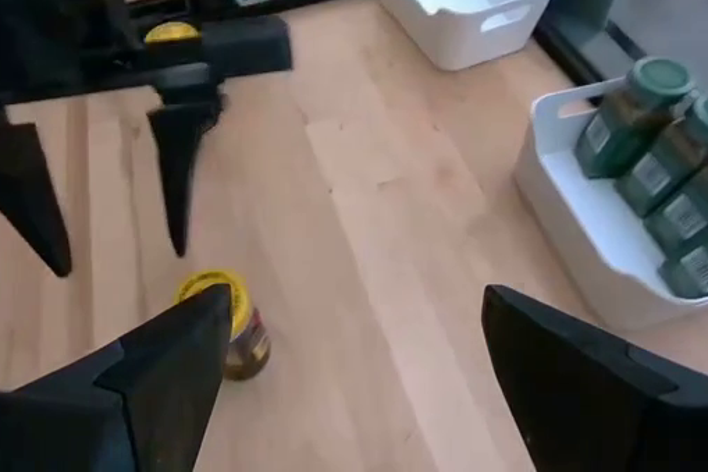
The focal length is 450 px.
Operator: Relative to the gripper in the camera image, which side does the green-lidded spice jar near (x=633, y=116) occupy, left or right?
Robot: right
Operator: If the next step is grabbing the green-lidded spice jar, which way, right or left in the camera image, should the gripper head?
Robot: right
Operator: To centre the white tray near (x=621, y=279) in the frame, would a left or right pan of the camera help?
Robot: right
